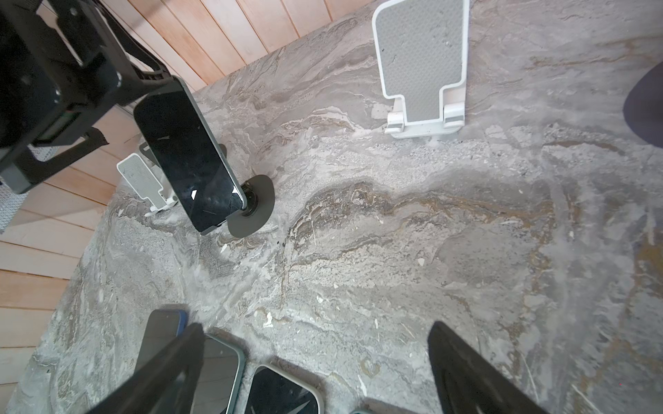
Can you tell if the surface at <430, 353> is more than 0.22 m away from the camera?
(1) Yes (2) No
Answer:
2
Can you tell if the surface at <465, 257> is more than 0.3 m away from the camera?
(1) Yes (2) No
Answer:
2
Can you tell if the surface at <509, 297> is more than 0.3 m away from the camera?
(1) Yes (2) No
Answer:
2
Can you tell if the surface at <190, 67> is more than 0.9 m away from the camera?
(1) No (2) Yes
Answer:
1
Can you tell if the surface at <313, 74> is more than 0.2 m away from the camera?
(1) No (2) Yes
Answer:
2
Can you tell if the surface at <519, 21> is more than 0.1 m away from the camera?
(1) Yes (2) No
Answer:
1
